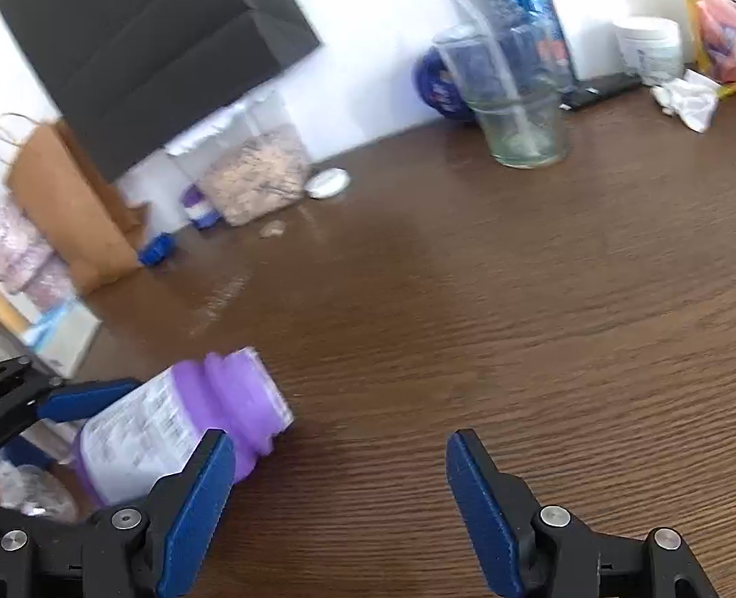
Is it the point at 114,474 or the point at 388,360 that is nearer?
the point at 114,474

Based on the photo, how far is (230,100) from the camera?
12.23 inches

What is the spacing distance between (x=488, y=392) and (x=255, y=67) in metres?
0.291

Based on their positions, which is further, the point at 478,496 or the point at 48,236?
the point at 48,236

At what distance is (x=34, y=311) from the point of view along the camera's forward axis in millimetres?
561

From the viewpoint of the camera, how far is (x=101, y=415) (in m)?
0.158

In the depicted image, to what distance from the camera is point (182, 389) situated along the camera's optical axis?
157mm

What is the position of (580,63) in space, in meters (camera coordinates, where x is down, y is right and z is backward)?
(-0.256, 0.231, -0.353)

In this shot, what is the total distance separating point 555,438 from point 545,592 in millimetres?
100

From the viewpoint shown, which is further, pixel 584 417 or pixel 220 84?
pixel 220 84

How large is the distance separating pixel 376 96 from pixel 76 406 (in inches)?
16.14

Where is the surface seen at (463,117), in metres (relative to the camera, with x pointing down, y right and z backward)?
(-0.170, 0.091, -0.357)

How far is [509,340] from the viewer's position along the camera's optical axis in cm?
18.6

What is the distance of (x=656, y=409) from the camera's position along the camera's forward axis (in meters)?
0.129

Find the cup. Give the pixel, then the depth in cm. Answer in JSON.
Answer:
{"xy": [519, 121], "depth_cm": 26.9}

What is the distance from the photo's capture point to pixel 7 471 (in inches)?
9.10

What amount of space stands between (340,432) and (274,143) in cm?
30.1

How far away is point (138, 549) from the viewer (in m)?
0.060

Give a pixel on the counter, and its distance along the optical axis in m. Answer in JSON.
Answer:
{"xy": [551, 341], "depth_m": 0.175}
